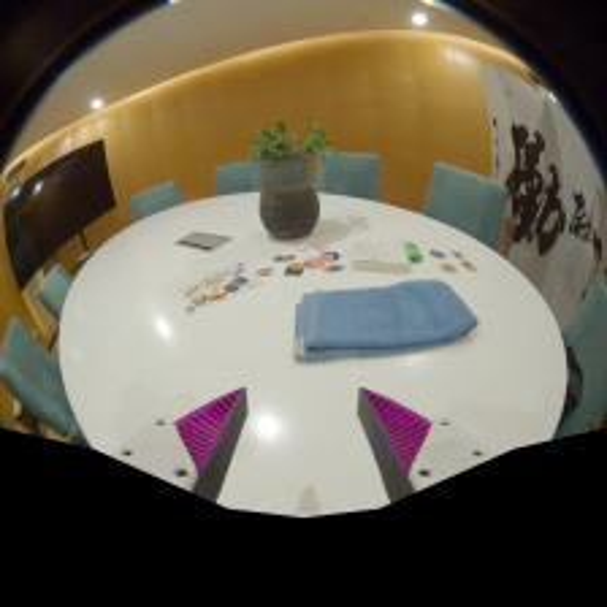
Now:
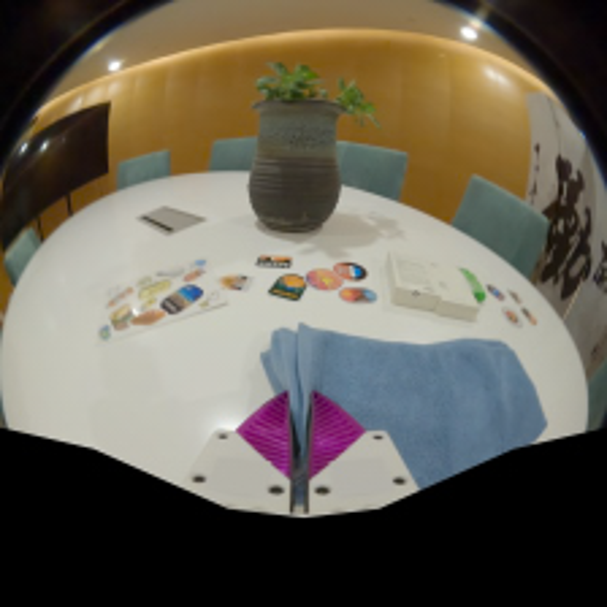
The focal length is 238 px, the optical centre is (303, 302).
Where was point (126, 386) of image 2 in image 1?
[214, 327]
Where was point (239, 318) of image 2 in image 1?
[271, 287]
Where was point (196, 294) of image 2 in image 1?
[243, 281]
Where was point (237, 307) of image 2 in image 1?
[268, 283]
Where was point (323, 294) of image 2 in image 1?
[314, 270]
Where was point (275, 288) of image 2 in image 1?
[287, 272]
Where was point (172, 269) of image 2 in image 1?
[222, 271]
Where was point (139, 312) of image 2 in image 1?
[212, 295]
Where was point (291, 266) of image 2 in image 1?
[295, 259]
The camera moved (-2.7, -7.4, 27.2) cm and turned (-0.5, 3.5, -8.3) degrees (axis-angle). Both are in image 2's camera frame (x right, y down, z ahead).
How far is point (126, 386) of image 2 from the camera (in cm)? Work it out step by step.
In image 1: (214, 327)
Lens distortion: too large to triangulate
Depth ≈ 19.1 cm
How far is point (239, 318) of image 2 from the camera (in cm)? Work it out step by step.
In image 1: (271, 287)
Lens distortion: small
Without the rotation = (271, 287) rotated by (0.5, -3.5, 8.3) degrees = (259, 279)
Parallax in y = 279 − 318 = -39 px
Pixels from centre = 279 − 302 = -23 px
Depth = (focal length × move down − pixels from centre × move ahead) / parallax = (238 × (-7.4) − (-23) × 27.2) / (-39) = (-1761.2 − (-625.6)) / (-39) = -1135.6 / (-39) = 29.1 cm
